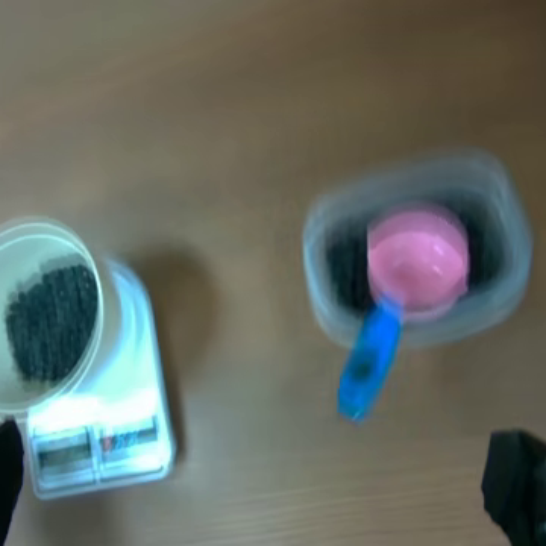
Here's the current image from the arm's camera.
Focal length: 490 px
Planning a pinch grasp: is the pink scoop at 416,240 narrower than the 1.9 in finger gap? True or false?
False.

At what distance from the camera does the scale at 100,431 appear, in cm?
47.4 cm.

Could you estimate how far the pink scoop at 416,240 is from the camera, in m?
0.387 m.

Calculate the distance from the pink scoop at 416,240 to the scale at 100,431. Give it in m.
0.341 m.

